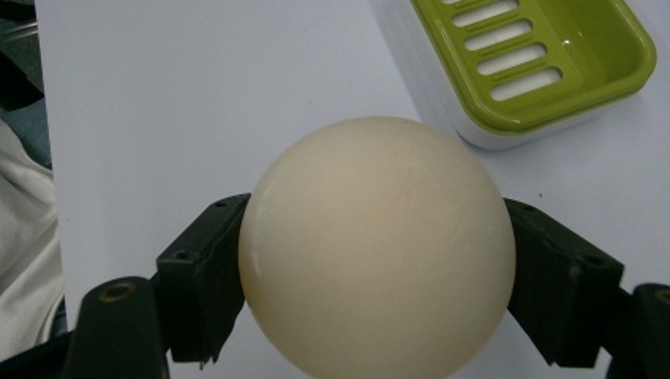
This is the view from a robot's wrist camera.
Question: What's the camera depth reading for the spot at (37,195)? Give it in inches.
Answer: 11.6

Question: What depth does the camera see the spot at (283,146) at? Give it in inches.
Answer: 7.9

Question: In this photo, does the spot at (634,223) lie less than 3.9 inches from the point the shot was taken from? Reply YES or NO.
Answer: NO

